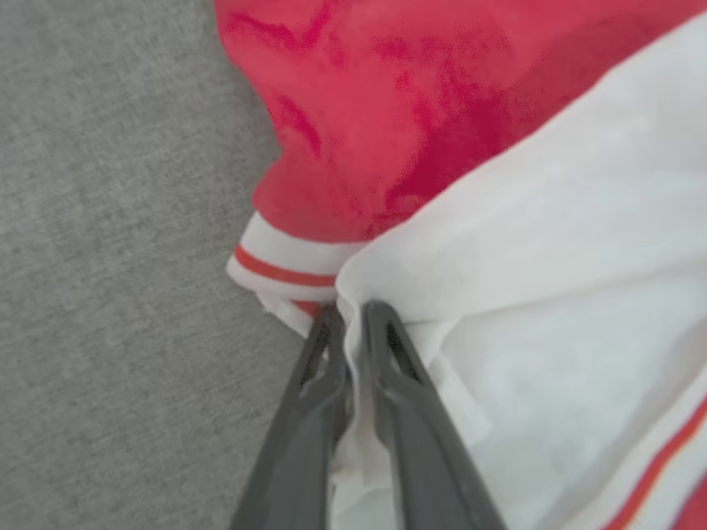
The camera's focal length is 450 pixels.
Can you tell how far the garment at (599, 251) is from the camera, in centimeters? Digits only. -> 10.5
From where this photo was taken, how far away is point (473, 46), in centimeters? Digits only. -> 10.9
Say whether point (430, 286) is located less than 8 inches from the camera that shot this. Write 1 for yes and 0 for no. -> 1
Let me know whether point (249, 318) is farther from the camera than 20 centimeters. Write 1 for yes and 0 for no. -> 0
